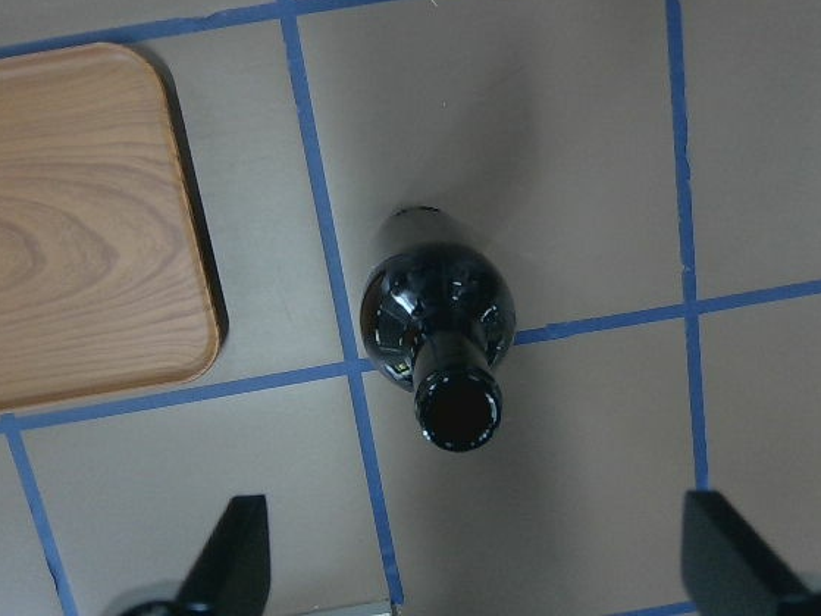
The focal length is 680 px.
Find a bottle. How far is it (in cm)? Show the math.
Position in the image: (438, 310)
Endpoints: (359, 316), (512, 340)
Apparent size = √((512 − 359)² + (340 − 316)²) = 155 px
True size ≈ 7.1 cm
Distance from the camera = focal length × true size / apparent size = 680 × 7.1 / 155 = 31.1 cm
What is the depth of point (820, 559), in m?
0.536
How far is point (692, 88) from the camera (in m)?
0.448
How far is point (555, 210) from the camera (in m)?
0.462
